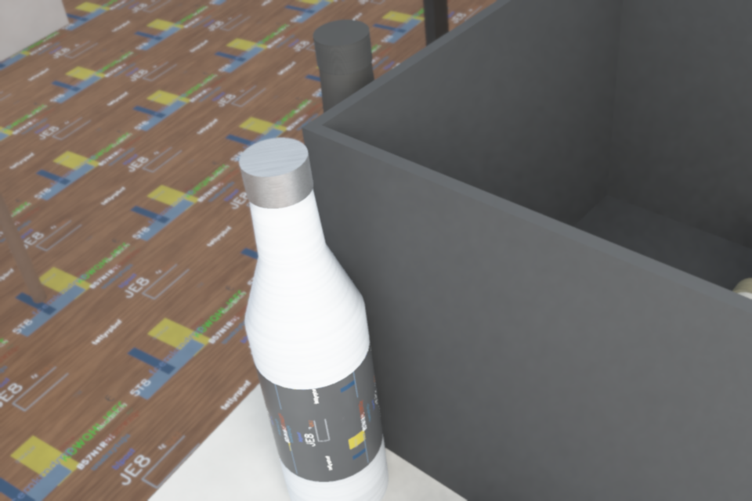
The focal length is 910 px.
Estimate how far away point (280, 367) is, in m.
0.437
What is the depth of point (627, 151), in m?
0.685
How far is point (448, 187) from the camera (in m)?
0.382
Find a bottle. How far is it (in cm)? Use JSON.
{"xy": [309, 337], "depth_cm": 42.7}
